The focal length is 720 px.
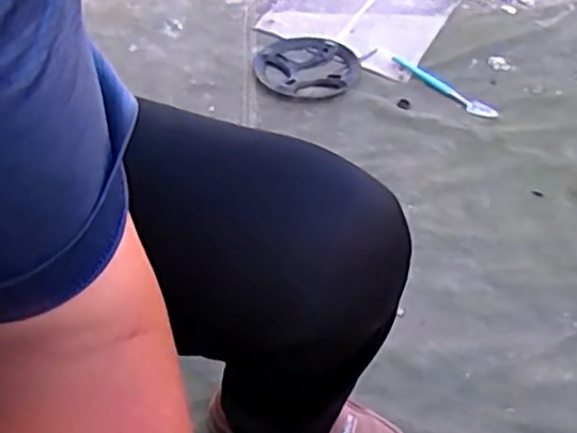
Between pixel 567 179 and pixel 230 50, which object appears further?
pixel 230 50

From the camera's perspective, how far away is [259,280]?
1.464 feet

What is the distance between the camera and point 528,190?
1063 millimetres

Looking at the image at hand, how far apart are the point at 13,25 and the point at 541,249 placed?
0.91 meters

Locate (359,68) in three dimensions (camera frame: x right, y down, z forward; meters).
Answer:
(0.123, -0.256, 1.256)

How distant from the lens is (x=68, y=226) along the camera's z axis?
0.789 ft

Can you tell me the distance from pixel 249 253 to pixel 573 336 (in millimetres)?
617

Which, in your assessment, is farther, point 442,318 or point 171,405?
point 442,318

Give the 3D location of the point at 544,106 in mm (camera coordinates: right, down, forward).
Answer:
(426, -183, 1209)

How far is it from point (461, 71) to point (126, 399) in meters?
1.07

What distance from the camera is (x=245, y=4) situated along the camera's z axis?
4.580ft

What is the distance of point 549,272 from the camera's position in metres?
0.97

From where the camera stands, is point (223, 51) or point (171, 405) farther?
point (223, 51)

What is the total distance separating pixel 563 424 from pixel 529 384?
5.8 centimetres

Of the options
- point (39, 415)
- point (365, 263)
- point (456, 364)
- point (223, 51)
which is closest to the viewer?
point (39, 415)

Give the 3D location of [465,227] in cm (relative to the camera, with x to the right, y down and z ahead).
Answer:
(24.9, 1.5, 102.1)

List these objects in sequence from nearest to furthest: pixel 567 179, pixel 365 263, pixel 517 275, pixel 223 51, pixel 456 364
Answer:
1. pixel 365 263
2. pixel 456 364
3. pixel 517 275
4. pixel 567 179
5. pixel 223 51

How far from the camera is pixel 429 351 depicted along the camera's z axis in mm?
886

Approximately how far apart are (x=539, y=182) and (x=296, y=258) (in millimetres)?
734

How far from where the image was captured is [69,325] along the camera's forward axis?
275mm

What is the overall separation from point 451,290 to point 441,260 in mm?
54

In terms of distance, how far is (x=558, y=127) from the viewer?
1159mm

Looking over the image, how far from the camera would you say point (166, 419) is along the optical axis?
28.6 cm
